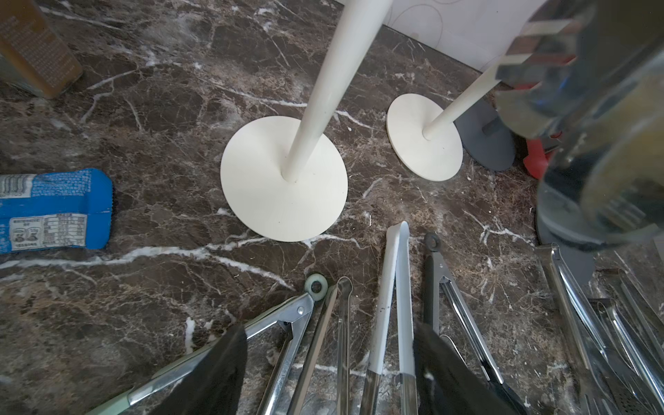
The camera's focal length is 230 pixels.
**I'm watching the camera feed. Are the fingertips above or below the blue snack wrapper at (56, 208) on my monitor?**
Below

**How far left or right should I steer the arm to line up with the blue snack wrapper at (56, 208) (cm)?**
20.4 cm to the left

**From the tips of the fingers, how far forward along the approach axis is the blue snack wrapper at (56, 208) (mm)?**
About 92 mm

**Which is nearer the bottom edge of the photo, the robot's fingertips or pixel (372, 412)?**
Pixel (372, 412)

